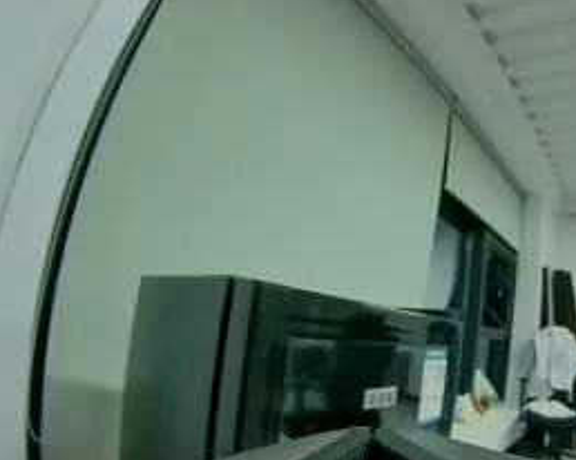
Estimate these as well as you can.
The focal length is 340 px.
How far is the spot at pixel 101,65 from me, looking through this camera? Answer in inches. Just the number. 29.9
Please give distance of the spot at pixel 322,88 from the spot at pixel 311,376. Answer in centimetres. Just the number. 132.4
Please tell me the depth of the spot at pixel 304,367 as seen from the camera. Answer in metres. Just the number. 0.295
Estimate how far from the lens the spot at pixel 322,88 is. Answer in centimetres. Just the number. 139.1
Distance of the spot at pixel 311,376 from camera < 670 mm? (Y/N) Y
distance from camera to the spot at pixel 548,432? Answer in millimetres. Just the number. 2073
